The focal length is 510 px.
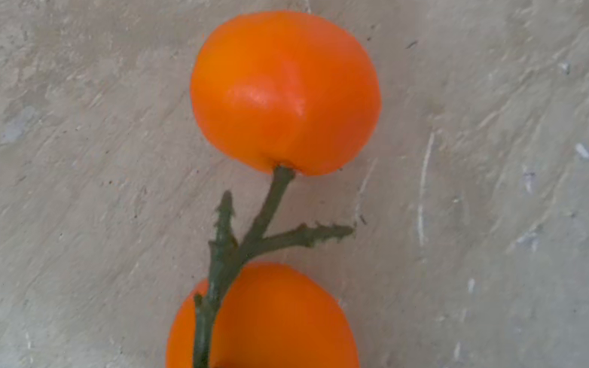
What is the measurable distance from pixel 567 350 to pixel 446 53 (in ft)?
0.233

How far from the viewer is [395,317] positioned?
136mm

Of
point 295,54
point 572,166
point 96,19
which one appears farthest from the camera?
point 96,19

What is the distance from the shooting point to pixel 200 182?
0.145 meters

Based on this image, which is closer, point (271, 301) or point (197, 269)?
point (271, 301)

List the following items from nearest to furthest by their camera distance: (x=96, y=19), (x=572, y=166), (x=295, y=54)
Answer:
(x=295, y=54) → (x=572, y=166) → (x=96, y=19)

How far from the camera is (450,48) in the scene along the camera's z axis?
14.2 cm

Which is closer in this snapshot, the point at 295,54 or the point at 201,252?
the point at 295,54

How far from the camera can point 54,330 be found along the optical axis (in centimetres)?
14.5

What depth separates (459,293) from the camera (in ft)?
0.443

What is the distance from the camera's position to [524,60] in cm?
14.0

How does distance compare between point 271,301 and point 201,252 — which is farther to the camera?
point 201,252

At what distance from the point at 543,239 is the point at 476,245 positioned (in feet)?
0.048

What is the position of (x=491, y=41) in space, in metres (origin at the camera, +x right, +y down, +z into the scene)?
(0.051, -0.036, 0.142)

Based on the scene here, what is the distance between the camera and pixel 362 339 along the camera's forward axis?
0.136 meters

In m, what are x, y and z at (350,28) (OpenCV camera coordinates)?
(0.015, -0.042, 0.146)

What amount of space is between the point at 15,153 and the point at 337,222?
104 mm

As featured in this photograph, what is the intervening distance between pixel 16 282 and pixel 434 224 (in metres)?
0.121

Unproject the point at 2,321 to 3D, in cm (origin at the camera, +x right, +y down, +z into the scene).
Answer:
(-8.9, 3.9, 14.7)

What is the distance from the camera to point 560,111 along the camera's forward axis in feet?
0.452

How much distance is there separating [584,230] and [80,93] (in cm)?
14.1

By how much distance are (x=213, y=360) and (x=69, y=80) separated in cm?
9.8

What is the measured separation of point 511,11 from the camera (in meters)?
0.142
